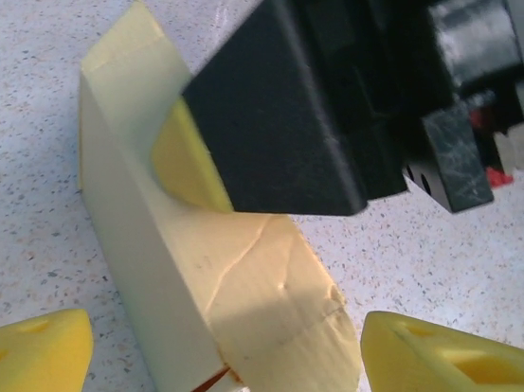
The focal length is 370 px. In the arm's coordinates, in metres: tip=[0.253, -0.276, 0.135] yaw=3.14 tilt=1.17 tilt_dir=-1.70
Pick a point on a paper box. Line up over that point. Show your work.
Paper box: pixel (203, 281)
Where the gripper would land: (196, 364)
Gap right in the picture ≈ -0.003 m
Gap up in the picture ≈ 0.020 m
Picture right, in the arm's axes = (cos(yaw), sin(yaw)) = (cos(3.14), sin(3.14)) = (-1.000, 0.002)
Picture up, in the arm's axes = (-sin(yaw), cos(yaw)) = (-0.002, -1.000)
Move = gap right × picture right + gap up × picture up = -0.003 × (-1.000, 0.002) + 0.020 × (-0.002, -1.000) = (0.003, -0.020) m
New position = tip + move = (0.253, -0.276) + (0.003, -0.020) = (0.256, -0.296) m
Length of the move = √(0.003² + (-0.020)²) = 0.02022 m
Lined up before the move (within 0.02 m)? 0.02022 ≥ 0.02, so no
